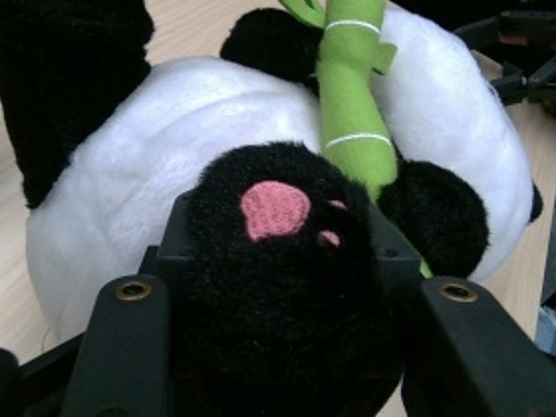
Pixel (x=406, y=364) appears at a camera distance of 3.1 inches.
Seen from the camera, pixel (x=533, y=292) lies at a depth of 11.2 inches.
Measured from the camera, pixel (x=30, y=153) is 4.4 inches away.
The image puts pixel (x=98, y=28) at a depth of 3.9 inches.
Looking through the camera, pixel (x=346, y=32) is about 5.7 inches away.
For pixel (x=286, y=275) versus pixel (x=503, y=20), closer to the camera is pixel (x=286, y=275).
